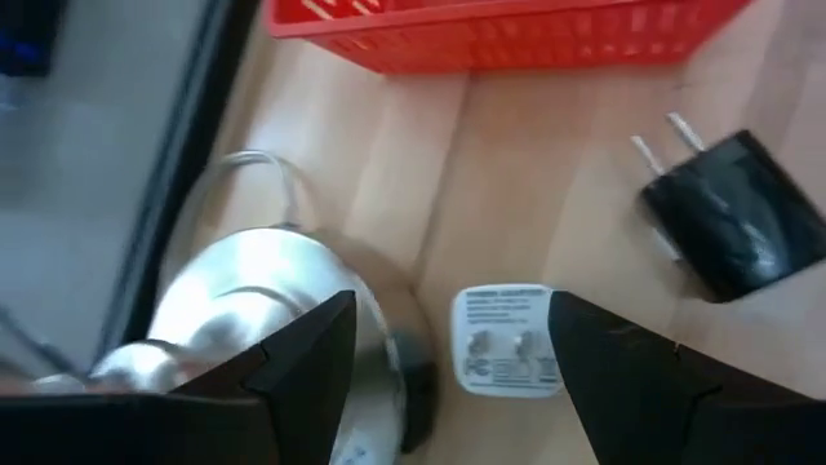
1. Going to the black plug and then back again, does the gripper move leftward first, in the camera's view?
No.
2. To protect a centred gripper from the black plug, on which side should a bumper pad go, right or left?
Right.
